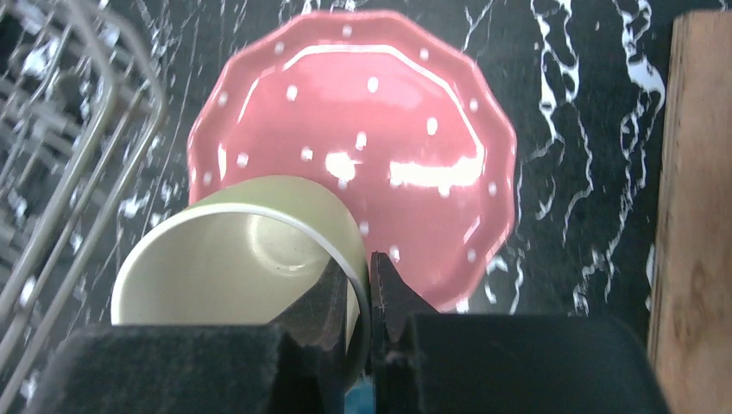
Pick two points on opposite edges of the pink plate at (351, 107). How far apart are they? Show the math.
Real span ≈ 18.7 cm
Edges: (220, 75), (513, 202)
Apparent span = √((513 - 220)² + (202 - 75)²) = 319 px
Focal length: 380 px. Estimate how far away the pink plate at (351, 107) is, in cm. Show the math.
Distance = focal length × real span / apparent span = 380 × 18.7 / 319 = 22.3 cm
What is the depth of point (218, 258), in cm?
15.9
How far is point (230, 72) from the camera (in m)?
0.217
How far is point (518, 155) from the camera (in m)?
0.240
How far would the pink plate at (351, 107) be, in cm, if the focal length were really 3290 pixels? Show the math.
Distance = focal length × real span / apparent span = 3290 × 18.7 / 319 = 192.9 cm
